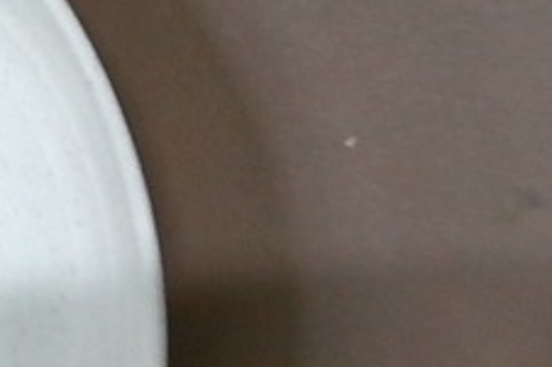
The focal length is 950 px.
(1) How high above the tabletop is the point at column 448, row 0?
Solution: about 0 centimetres
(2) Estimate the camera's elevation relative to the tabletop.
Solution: about 17 centimetres
